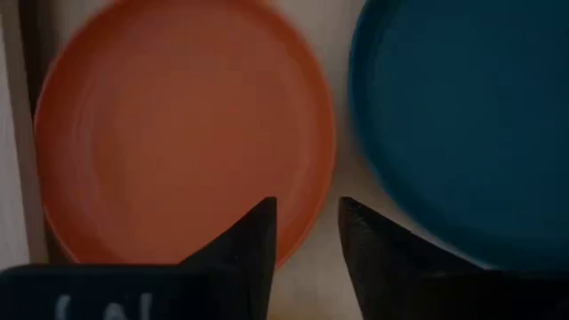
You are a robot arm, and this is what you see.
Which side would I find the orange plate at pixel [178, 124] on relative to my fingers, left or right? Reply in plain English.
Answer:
The lateral correction needed for the orange plate at pixel [178, 124] is to the left.
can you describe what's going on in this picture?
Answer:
two round plates, one orange and one dark teal, are lying side by side on a pale surface in dim light. the dark fingers of a gripper poke in from the bottom edge, and the view is a bit blurry.
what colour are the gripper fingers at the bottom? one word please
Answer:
black
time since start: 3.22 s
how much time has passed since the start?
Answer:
it's been 3.22 seconds since the start.
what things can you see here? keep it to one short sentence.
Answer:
there's an orange plate, a dark teal plate and a black gripper.
